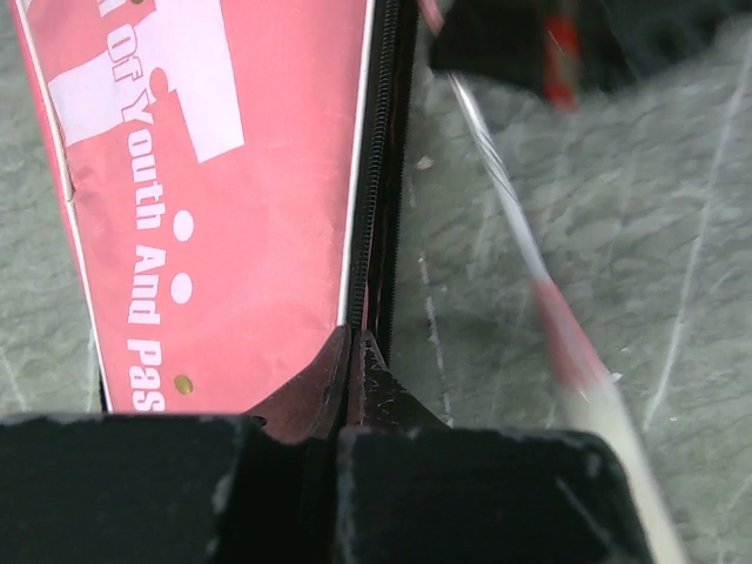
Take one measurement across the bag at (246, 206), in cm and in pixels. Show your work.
Real span ≈ 15.1 cm
Edge pixels: (61, 206), (397, 206)
Span in pixels = 397 - 61 = 336 px
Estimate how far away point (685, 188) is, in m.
0.22
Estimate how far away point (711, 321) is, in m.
0.23
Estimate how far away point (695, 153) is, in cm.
22.0
